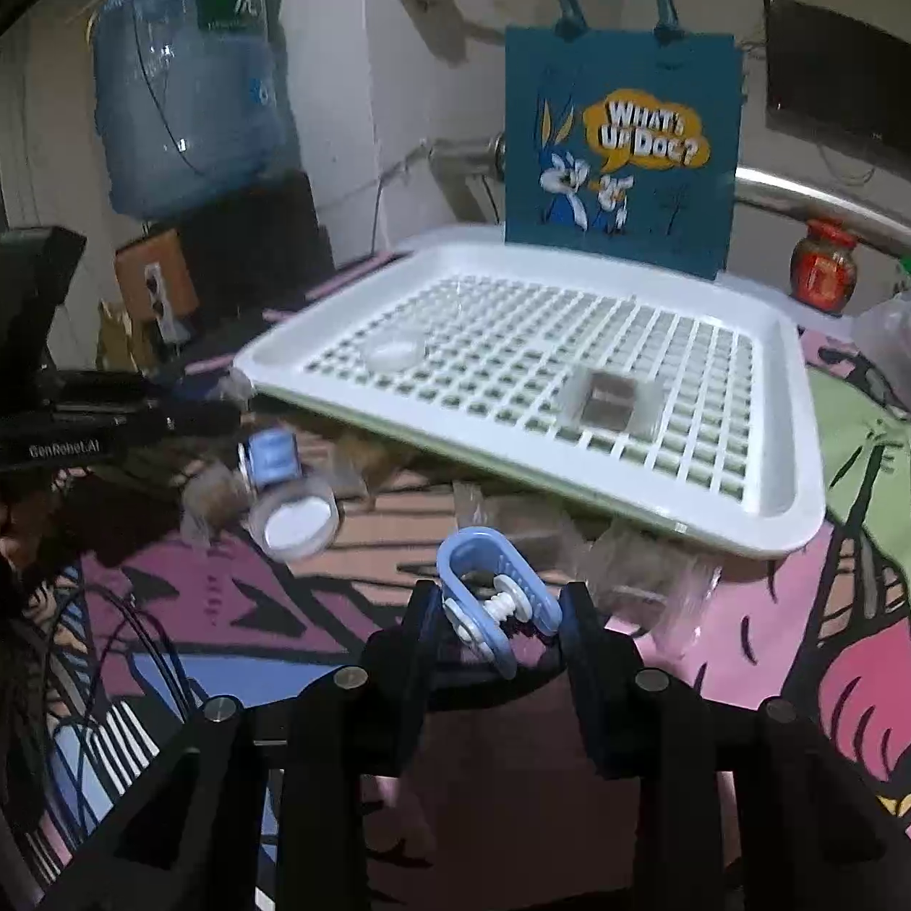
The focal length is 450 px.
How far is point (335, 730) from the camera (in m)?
0.06
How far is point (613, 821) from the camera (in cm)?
9.7
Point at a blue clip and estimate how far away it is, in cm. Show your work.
Location: (476, 547)
Edges: (455, 628), (529, 566)
Apparent size = sqrt((529 - 455)**2 + (628 - 566)**2) = 97 px
Actual size ~ 2.8 cm
Distance from the camera = focal length * actual size / apparent size = 450 * 2.8 / 97 = 13.0 cm
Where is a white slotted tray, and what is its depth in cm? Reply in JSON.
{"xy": [729, 472], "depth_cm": 18.5}
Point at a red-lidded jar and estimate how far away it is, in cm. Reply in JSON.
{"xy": [825, 270], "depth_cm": 34.4}
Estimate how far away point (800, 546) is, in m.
0.12
